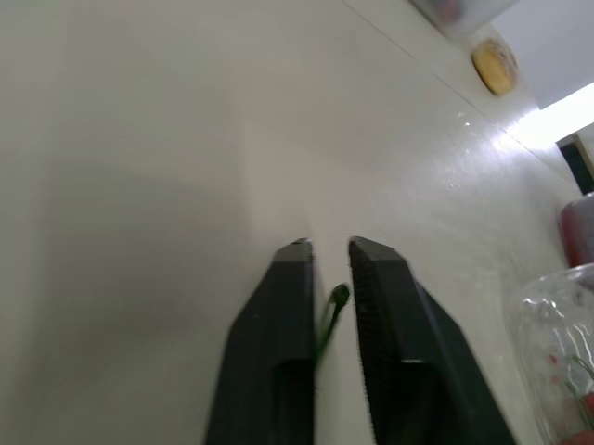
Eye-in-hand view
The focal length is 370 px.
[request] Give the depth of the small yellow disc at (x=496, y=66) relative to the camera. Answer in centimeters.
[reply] 46.5
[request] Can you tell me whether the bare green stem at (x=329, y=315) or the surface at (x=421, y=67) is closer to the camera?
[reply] bare green stem at (x=329, y=315)
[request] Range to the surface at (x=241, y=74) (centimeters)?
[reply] 13.7
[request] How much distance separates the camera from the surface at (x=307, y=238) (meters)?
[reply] 0.123
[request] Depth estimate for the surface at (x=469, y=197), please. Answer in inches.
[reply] 10.2
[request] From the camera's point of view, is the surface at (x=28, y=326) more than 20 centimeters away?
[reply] no
